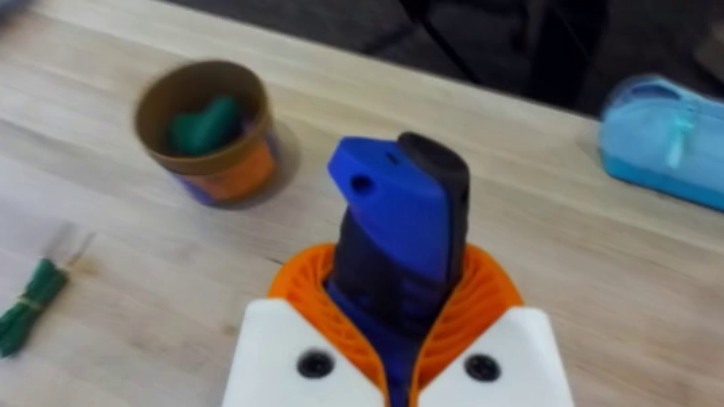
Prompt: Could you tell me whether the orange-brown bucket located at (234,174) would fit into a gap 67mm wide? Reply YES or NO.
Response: NO

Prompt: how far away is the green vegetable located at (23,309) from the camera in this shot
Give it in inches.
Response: Around 19.4in

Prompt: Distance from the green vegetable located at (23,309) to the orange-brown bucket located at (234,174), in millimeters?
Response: Around 249mm

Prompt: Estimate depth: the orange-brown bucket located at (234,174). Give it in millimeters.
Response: Around 506mm

